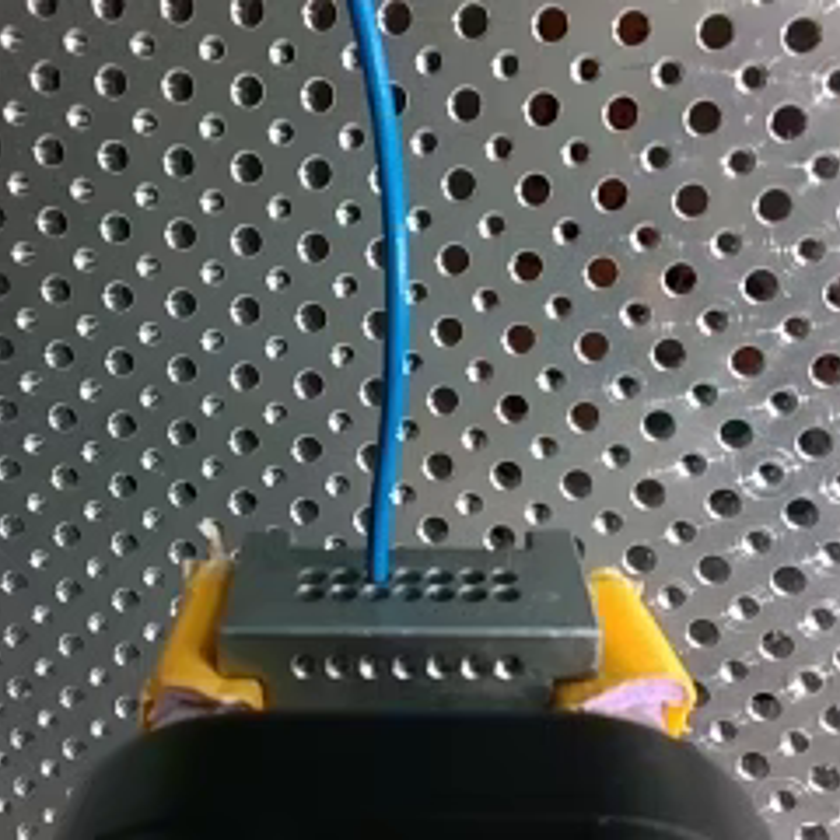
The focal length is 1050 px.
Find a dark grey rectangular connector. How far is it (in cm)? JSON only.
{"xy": [463, 638], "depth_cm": 11.8}
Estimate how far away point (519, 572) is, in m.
0.129
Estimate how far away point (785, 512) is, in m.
0.290
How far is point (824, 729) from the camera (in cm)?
30.6
